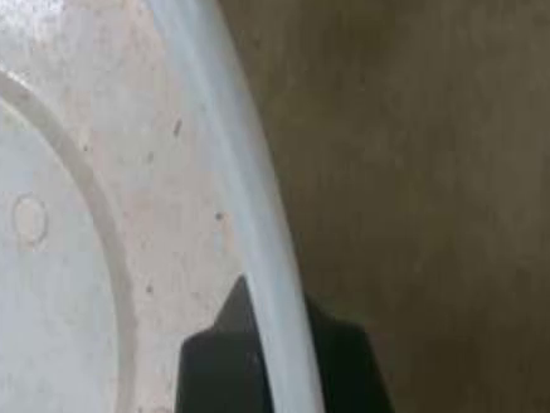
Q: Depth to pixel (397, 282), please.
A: about 38.3 in
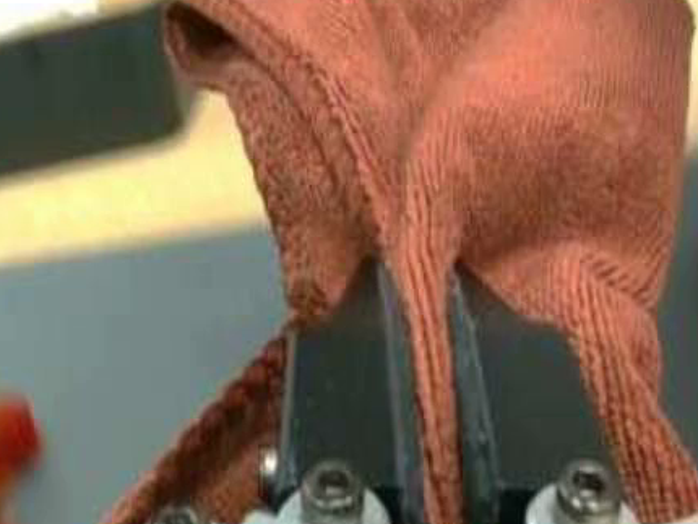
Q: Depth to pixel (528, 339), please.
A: about 4.5 in
